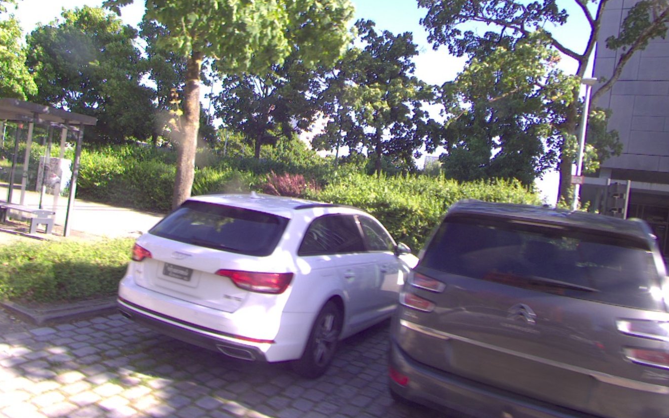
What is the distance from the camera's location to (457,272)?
10.6 ft

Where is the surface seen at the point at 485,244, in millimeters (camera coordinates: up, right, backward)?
(-213, 949, -3216)

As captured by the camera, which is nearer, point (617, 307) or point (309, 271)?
point (617, 307)

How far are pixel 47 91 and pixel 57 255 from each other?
25140mm

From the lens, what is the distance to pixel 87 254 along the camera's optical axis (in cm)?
610

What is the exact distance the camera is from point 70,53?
26776mm

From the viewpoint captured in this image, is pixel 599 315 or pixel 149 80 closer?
pixel 599 315

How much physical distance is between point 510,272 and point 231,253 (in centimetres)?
197

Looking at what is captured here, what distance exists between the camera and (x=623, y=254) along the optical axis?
297 centimetres

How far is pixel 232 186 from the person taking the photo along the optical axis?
16.1 meters

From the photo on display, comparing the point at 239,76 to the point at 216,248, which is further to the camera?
the point at 239,76

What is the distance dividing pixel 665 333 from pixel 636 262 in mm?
381

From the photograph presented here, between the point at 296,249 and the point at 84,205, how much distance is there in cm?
1599

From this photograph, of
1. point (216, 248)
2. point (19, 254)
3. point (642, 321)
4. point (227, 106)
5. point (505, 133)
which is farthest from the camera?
point (505, 133)

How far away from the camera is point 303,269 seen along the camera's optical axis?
385 centimetres

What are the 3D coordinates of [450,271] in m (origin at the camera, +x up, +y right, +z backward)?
(-0.39, 0.74, -3.24)

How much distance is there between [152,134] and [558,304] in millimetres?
26176

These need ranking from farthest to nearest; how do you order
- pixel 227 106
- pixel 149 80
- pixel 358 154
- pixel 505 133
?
pixel 505 133, pixel 149 80, pixel 227 106, pixel 358 154

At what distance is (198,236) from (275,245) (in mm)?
632

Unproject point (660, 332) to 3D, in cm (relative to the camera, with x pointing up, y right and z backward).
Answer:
(-64, 176, -284)

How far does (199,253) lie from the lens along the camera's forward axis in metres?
3.69

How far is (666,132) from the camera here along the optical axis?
25790 millimetres

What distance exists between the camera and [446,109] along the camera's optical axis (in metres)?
15.0
